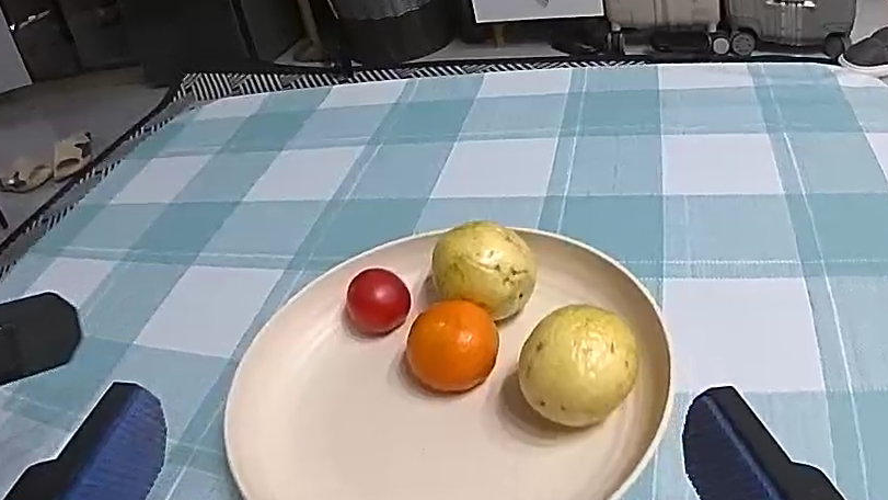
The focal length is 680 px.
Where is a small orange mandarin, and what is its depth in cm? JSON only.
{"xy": [451, 345], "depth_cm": 31.0}
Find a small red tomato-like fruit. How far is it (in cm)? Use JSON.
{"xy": [378, 298], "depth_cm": 36.0}
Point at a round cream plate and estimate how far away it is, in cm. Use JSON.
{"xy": [394, 499], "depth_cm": 28.0}
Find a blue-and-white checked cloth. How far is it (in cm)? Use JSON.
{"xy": [777, 225], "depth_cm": 37.8}
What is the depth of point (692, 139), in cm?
47.7
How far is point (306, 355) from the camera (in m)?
0.363
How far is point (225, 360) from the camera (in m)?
0.395
